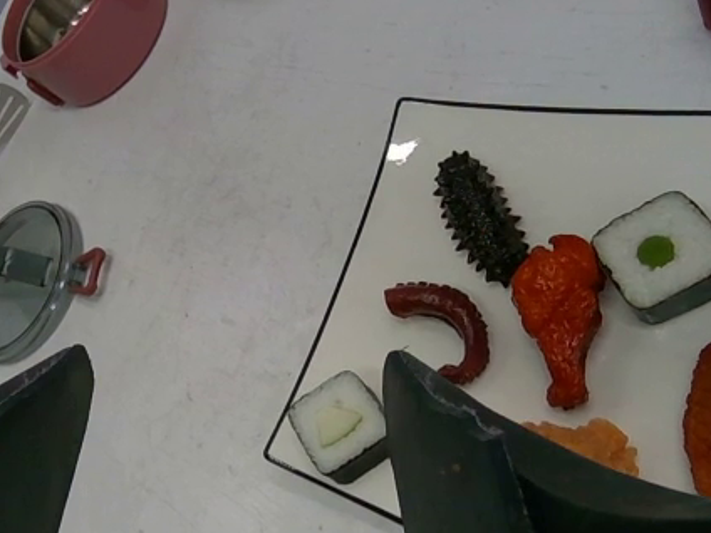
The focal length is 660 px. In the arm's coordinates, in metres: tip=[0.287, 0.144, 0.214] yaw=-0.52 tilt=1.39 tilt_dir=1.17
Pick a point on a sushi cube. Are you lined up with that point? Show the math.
Sushi cube: at (668, 260)
Going straight down, the gripper lands at: (491, 493)
Gap right in the image ≈ 0.092 m
Gap up in the image ≈ 0.076 m
Image right, in the arm's axes = (cos(yaw), sin(yaw)) = (cos(-0.52), sin(-0.52)) = (0.868, -0.497)
Image up, in the arm's axes = (-sin(yaw), cos(yaw)) = (0.497, 0.868)
Move = gap right * image right + gap up * image up = 0.092 * (0.868, -0.497) + 0.076 * (0.497, 0.868) = (0.118, 0.020) m
New position = tip + move = (0.287, 0.144) + (0.118, 0.020) = (0.405, 0.164) m
Length of the move = sqrt(0.118^2 + 0.020^2) = 0.120 m
Lined up (within 0.02 m)? 0.120 >= 0.02, so no
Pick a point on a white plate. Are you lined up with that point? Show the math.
White plate: at (570, 168)
Going straight down, the gripper lands at: (491, 493)
Gap right in the image ≈ 0.065 m
Gap up in the image ≈ 0.150 m
Image right, in the arm's axes = (cos(yaw), sin(yaw)) = (cos(-0.52), sin(-0.52)) = (0.868, -0.497)
Image up, in the arm's axes = (-sin(yaw), cos(yaw)) = (0.497, 0.868)
Move = gap right * image right + gap up * image up = 0.065 * (0.868, -0.497) + 0.150 * (0.497, 0.868) = (0.131, 0.098) m
New position = tip + move = (0.287, 0.144) + (0.131, 0.098) = (0.418, 0.242) m
Length of the move = sqrt(0.131^2 + 0.098^2) = 0.164 m
Lined up (within 0.02 m)? 0.164 >= 0.02, so no
